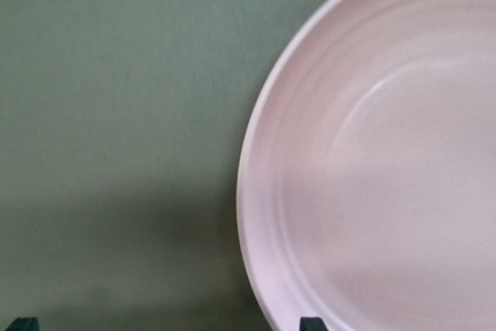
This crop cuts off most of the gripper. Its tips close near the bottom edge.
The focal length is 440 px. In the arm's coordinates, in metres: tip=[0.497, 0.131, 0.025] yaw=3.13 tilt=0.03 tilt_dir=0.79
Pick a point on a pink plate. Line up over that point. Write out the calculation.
Pink plate: pixel (397, 181)
Going straight down, the gripper lands at: (176, 291)
Error right in the image: about 0.096 m
Error up in the image: about 0.049 m
Image right, in the arm's axes = (cos(yaw), sin(yaw)) = (cos(3.13), sin(3.13)) = (-1.000, 0.012)
Image up, in the arm's axes = (-sin(yaw), cos(yaw)) = (-0.012, -1.000)
Move = error right * image right + error up * image up = 0.096 * (-1.000, 0.012) + 0.049 * (-0.012, -1.000) = (-0.097, -0.048) m
Target = tip + move = (0.497, 0.131) + (-0.097, -0.048) = (0.400, 0.083) m
Length of the move = sqrt((-0.097)^2 + (-0.048)^2) = 0.108 m
Lined up before moving (within 0.02 m)? 0.108 >= 0.02, so no
